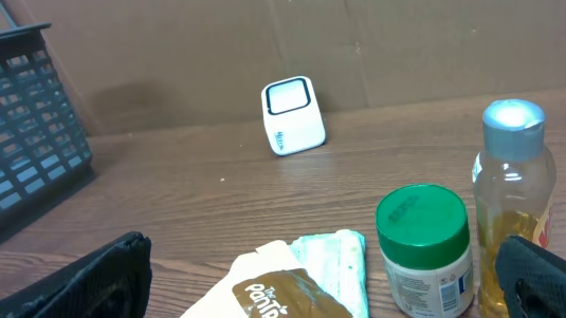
Q: Side of the round can @ (420,213) with respect to the end effector: left or right?
A: right
Q: What depth does the camera see the round can @ (420,213) at, in inches? Round it. Number only.
A: 10
